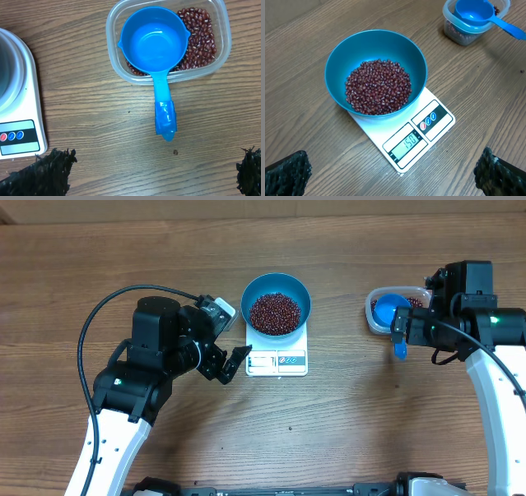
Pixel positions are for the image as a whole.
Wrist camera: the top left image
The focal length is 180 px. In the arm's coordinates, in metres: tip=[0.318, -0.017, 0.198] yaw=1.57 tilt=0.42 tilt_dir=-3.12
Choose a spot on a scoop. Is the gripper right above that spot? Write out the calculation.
Scoop: at (154, 40)
Going straight down, the gripper lands at: (158, 124)
Offset right in the image ~ -0.007 m
Offset up in the image ~ 0.118 m
Image right, in the arm's axes = (cos(yaw), sin(yaw)) = (cos(1.57), sin(1.57)) = (0.001, 1.000)
Image up, in the arm's axes = (-sin(yaw), cos(yaw)) = (-1.000, 0.001)
Move = offset right * image right + offset up * image up = -0.007 * (0.001, 1.000) + 0.118 * (-1.000, 0.001) = (-0.118, -0.007) m
New position = tip + move = (0.318, -0.017) + (-0.118, -0.007) = (0.200, -0.024) m
Distance to move = sqrt((-0.118)**2 + (-0.007)**2) = 0.118 m
Lined up (within 0.02 m)? 0.118 >= 0.02, so no
